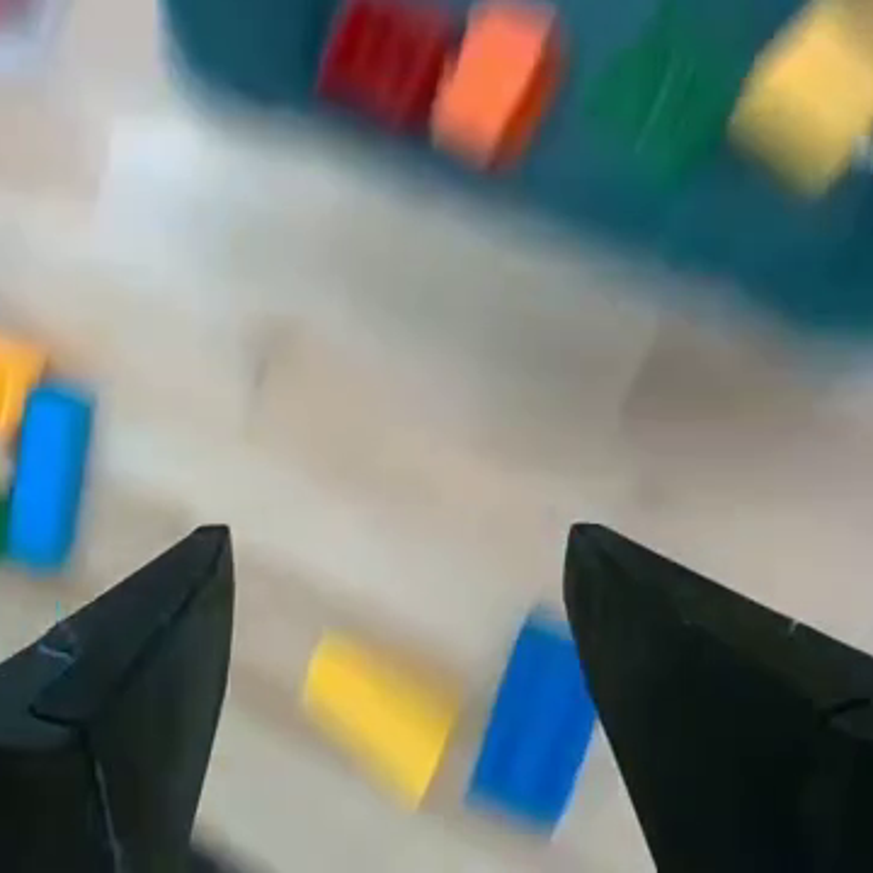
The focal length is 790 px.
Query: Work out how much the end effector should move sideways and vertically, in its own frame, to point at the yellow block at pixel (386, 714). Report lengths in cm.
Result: Right 0.5 cm, then down 13.8 cm.
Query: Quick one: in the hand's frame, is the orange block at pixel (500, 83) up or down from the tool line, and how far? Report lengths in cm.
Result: Up 6.9 cm.
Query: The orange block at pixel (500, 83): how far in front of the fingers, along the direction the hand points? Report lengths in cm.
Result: 14.1 cm.
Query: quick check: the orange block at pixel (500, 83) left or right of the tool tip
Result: Right.
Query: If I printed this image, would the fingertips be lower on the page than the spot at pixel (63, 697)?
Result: No.
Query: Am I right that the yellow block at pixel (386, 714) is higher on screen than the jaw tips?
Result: No.
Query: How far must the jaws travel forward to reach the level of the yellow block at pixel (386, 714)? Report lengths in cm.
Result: 13.2 cm.
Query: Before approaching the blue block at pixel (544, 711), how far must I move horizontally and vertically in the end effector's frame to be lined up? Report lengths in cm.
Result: Right 5.5 cm, then down 11.9 cm.
